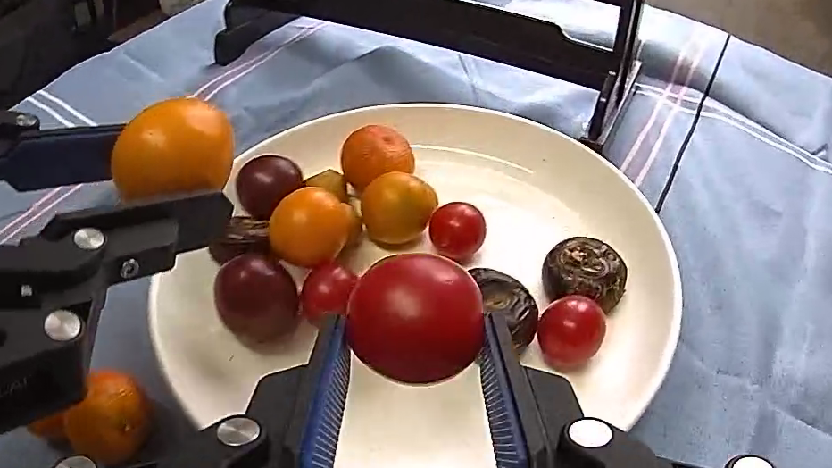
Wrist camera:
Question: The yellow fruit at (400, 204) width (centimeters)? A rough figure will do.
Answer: 4

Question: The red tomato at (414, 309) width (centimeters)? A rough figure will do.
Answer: 3

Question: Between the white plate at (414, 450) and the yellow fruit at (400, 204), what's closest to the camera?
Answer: white plate

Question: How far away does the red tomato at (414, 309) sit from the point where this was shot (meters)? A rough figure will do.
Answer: 0.11

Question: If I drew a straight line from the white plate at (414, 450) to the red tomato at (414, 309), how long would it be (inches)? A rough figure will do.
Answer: 5

